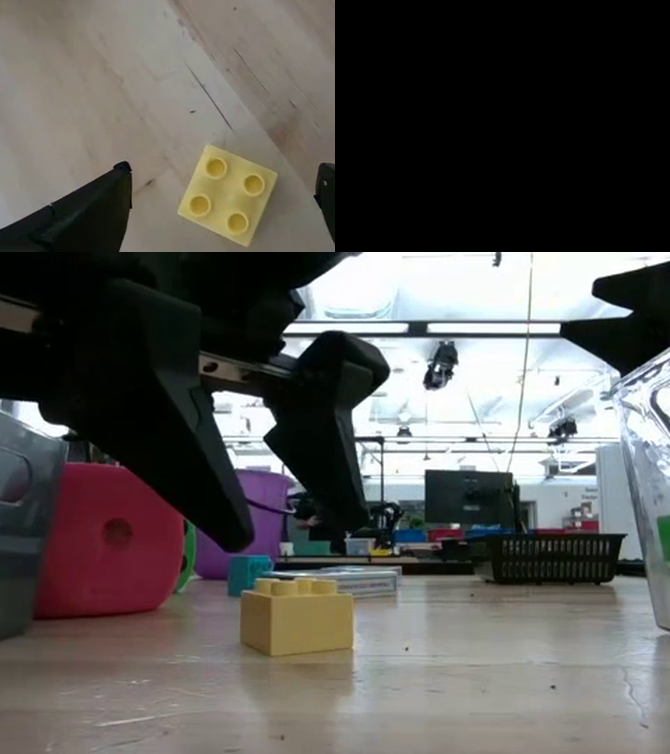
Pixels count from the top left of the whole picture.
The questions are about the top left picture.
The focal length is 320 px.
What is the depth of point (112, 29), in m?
0.163
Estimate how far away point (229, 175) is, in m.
0.138
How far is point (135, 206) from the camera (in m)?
0.149
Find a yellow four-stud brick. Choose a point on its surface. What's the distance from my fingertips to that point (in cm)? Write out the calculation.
Where the fingertips would meet: at (228, 176), depth ≈ 11.0 cm
Yellow four-stud brick: at (227, 196), depth ≈ 13.6 cm
Ahead = object depth - fingertip depth = 13.6 - 11.0 = 2.6 cm
Right of the fingertips ≈ 0.2 cm
Down from the fingertips ≈ 1.3 cm
Straight-line distance = √(ahead² + right² + down²) = √(2.6² + 0.2² + 1.3²) = 2.9 cm
